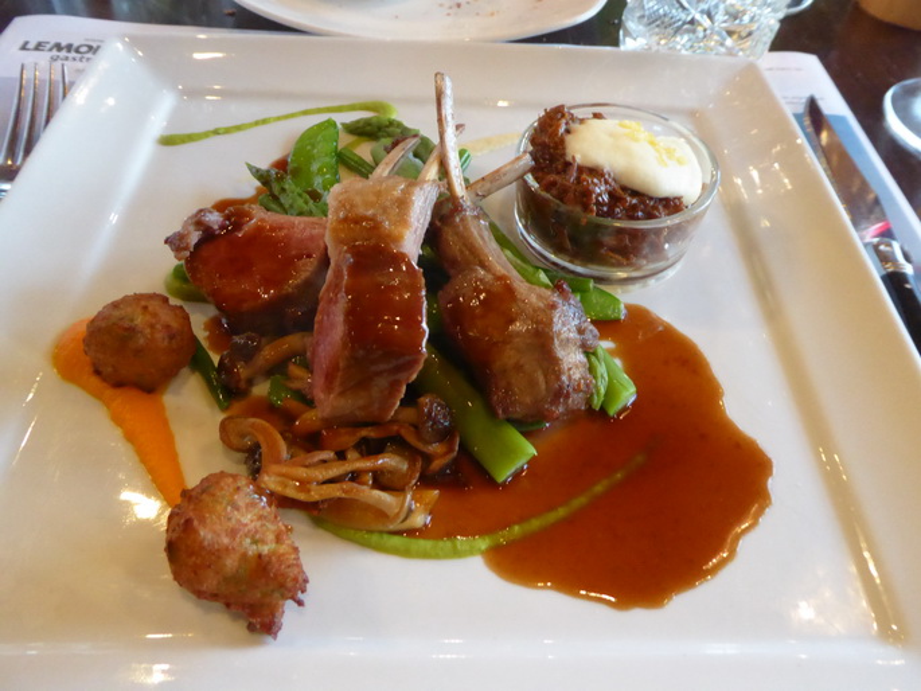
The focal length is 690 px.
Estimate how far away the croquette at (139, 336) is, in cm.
21.4
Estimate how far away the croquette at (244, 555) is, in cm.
17.7
